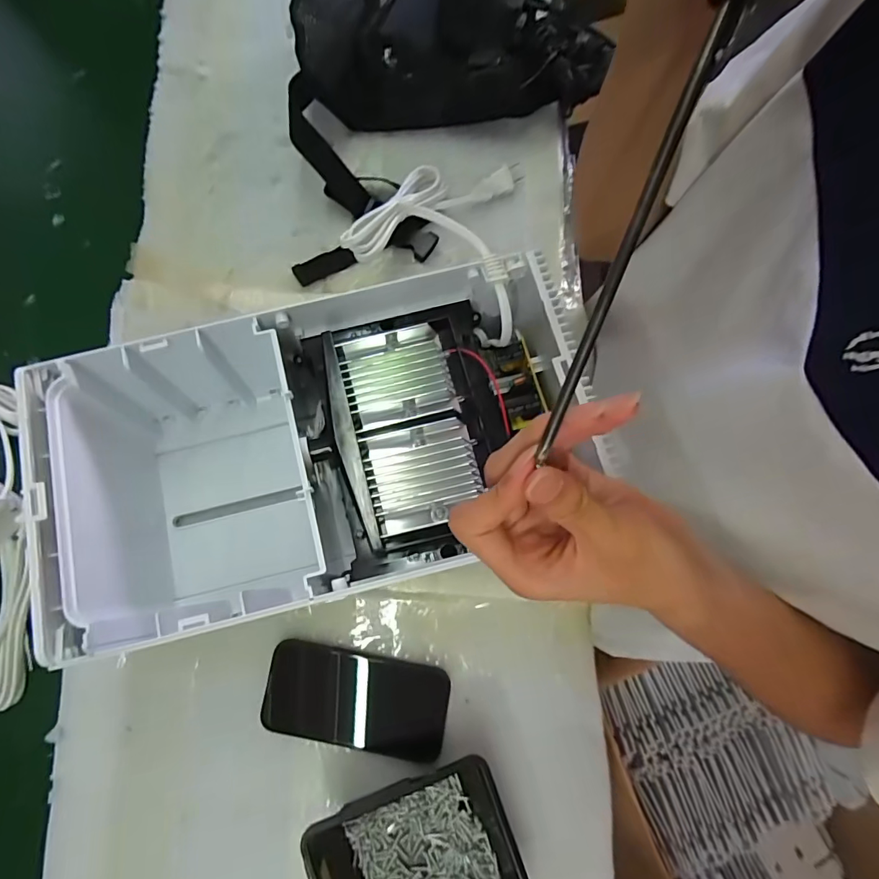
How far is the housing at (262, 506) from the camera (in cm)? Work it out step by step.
Opposite edges: (20, 488), (572, 359)
Actual size: about 44.0 cm
Size in the image = sqrt((572 - 20)^2 + (488 - 359)^2) = 567 px
Focal length: about 480 px
Depth = focal length * actual size / size in the image = 480 * 44.0 / 567 = 37.2 cm
